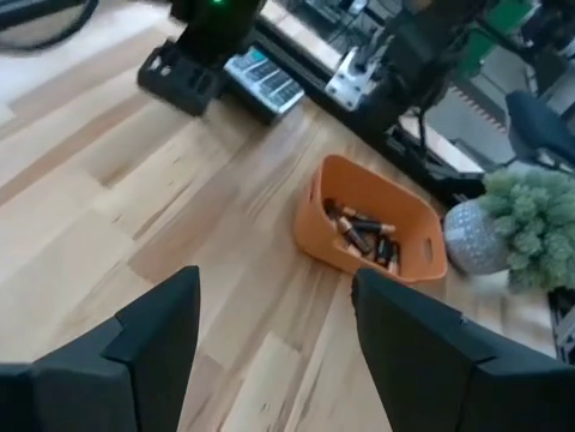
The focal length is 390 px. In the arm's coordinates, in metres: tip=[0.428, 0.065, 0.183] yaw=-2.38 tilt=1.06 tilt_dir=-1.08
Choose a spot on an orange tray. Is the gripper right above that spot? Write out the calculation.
Orange tray: at (369, 234)
Spot straight below the gripper: (132, 414)
Offset right in the picture ≈ 0.229 m
Offset up in the picture ≈ 0.199 m
Picture right, in the arm's axes = (cos(yaw), sin(yaw)) = (cos(-2.38), sin(-2.38)) = (-0.724, -0.690)
Picture up, in the arm's axes = (-sin(yaw), cos(yaw)) = (0.690, -0.724)
Move = offset right · picture right + offset up · picture up = 0.229 · (-0.724, -0.690) + 0.199 · (0.690, -0.724) = (-0.028, -0.302) m
New position = tip + move = (0.428, 0.065) + (-0.028, -0.302) = (0.400, -0.237) m
Distance to move = √((-0.028)² + (-0.302)²) = 0.303 m
Lined up (within 0.02 m)? 0.303 ≥ 0.02, so no
